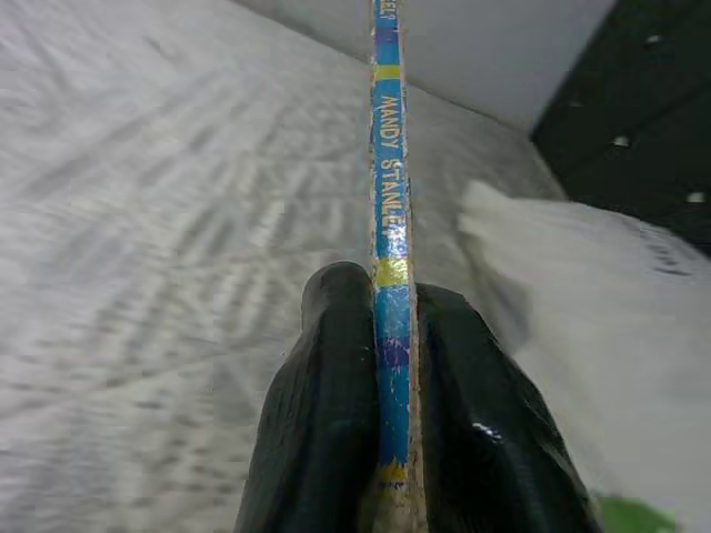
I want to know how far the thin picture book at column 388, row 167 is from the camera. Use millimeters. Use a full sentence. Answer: Relative to the camera, the thin picture book at column 388, row 167 sits at a depth of 99 mm.
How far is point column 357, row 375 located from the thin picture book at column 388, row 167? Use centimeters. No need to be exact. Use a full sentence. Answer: From point column 357, row 375 to the thin picture book at column 388, row 167 it is 5 cm.
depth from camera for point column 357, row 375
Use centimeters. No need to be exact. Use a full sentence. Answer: The camera sees point column 357, row 375 at a depth of 6 cm.
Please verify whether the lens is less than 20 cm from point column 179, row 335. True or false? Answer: False.
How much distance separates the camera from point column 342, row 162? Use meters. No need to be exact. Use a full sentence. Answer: Point column 342, row 162 sits 0.72 m from the camera.
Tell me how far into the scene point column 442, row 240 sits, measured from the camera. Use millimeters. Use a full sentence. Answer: Point column 442, row 240 is at a depth of 656 mm.
